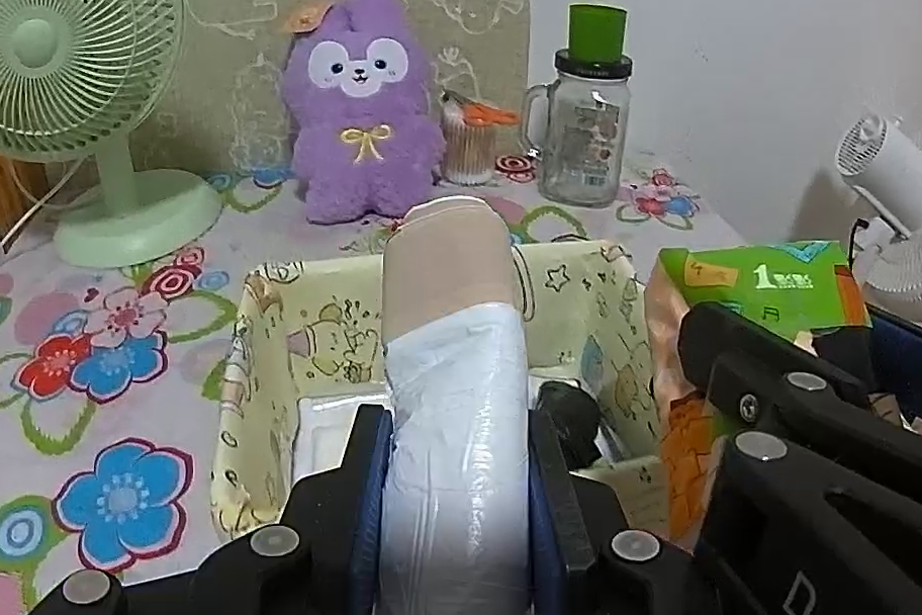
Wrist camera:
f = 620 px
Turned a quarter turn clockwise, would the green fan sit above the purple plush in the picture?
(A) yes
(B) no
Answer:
A
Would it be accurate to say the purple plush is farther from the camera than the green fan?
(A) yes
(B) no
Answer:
A
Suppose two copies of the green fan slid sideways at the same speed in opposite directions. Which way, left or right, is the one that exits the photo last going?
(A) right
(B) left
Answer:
A
